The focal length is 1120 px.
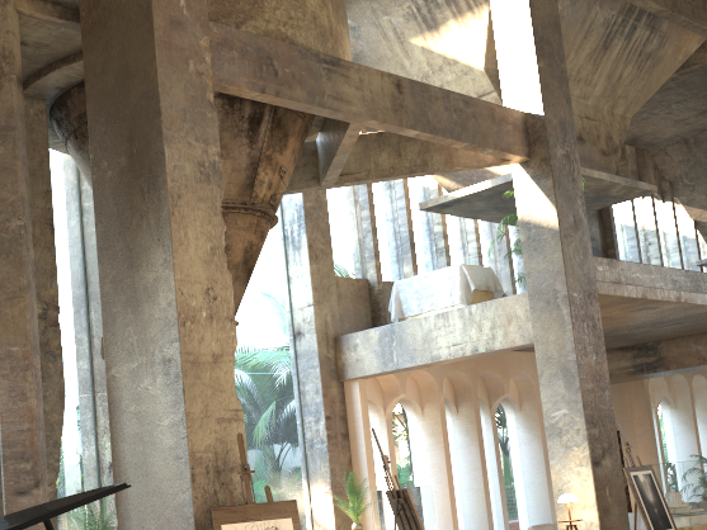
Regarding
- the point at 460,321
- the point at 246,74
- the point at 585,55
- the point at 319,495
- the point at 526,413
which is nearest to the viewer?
the point at 246,74

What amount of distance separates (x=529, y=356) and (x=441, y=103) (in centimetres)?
852

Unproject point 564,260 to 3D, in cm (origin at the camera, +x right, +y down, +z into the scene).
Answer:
(271, -4, 1464)

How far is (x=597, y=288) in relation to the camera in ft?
49.6

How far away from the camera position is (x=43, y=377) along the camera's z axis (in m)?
12.0

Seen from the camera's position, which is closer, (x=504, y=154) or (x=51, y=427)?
(x=51, y=427)

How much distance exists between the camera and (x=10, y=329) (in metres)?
9.60

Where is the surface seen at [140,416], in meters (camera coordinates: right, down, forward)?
(-1.81, 1.29, 9.30)

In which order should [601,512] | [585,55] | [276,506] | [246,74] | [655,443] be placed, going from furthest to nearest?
1. [655,443]
2. [585,55]
3. [601,512]
4. [246,74]
5. [276,506]

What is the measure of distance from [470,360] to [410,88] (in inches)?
296

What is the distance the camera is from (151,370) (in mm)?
9234

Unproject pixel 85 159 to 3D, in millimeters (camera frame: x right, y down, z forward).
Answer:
(-3114, -1229, 12892)

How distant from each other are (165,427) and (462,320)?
7772 millimetres

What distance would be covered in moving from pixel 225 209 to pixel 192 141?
3.08 metres

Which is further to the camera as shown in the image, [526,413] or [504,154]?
[526,413]

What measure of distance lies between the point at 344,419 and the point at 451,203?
13.4ft

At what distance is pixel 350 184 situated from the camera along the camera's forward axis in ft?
50.3

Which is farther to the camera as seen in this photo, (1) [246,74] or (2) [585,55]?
(2) [585,55]

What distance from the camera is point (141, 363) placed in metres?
9.34

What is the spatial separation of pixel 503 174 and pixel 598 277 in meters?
3.46

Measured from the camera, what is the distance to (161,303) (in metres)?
9.20

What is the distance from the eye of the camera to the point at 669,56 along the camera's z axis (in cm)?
2072

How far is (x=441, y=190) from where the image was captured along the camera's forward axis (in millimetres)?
20630
